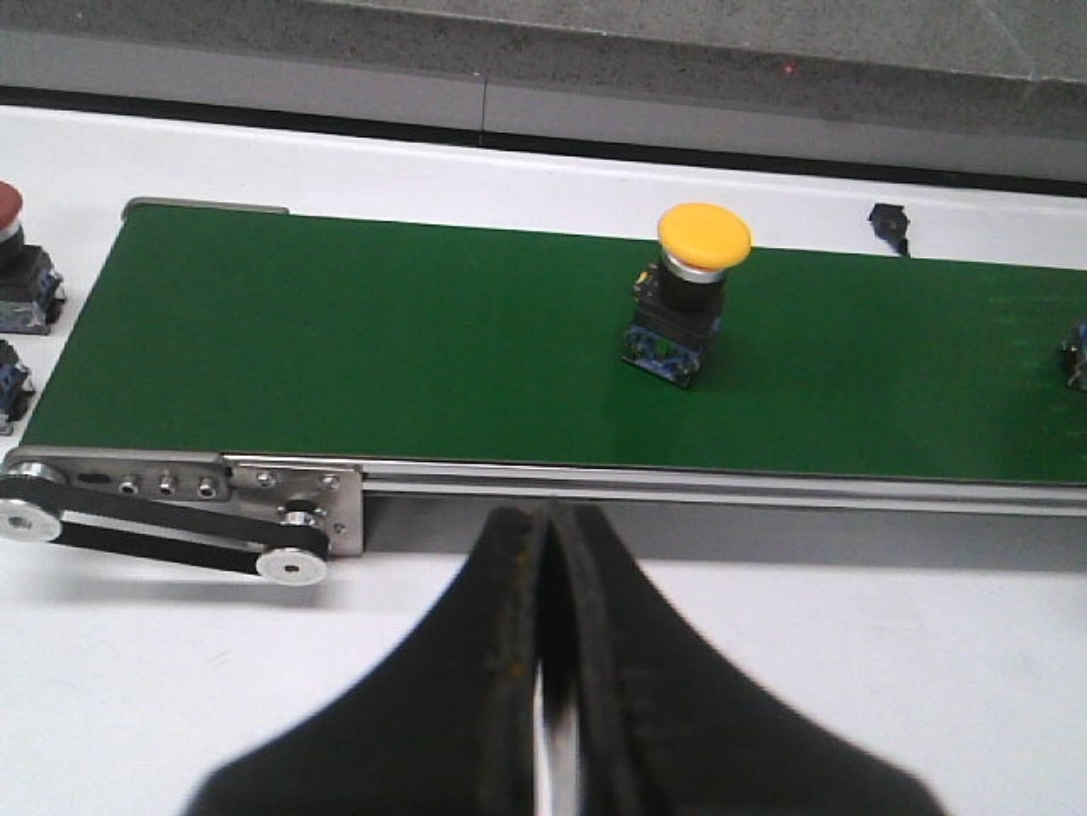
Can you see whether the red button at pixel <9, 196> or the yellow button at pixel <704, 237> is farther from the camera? the red button
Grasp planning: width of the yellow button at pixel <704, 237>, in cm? 3.7 cm
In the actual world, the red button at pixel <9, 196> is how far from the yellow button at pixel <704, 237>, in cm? 32.5 cm
